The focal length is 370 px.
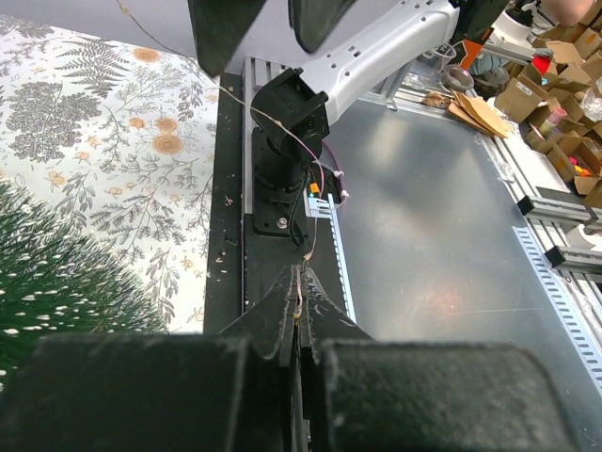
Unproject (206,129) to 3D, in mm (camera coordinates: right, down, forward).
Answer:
(-143, -149, 547)

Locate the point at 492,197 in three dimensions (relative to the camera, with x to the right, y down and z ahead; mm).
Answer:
(347, -59, 666)

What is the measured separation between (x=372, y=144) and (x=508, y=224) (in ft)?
0.895

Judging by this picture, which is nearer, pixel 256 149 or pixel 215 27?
pixel 215 27

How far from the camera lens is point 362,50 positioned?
41.1 centimetres

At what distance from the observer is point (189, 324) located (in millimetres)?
370

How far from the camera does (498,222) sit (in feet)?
2.054

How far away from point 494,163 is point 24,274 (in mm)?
785

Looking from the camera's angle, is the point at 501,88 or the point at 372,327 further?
the point at 501,88

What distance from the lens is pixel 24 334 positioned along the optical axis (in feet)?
1.049

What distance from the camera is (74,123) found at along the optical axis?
18.83 inches

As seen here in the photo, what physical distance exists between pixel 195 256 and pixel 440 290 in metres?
0.323

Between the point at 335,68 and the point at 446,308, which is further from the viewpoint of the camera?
the point at 446,308

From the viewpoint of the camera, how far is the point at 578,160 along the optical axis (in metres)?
2.596

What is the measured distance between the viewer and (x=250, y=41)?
68.4 cm

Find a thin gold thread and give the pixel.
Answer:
[300,295]

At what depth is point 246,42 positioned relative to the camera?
0.683 m

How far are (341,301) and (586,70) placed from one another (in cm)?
400.2
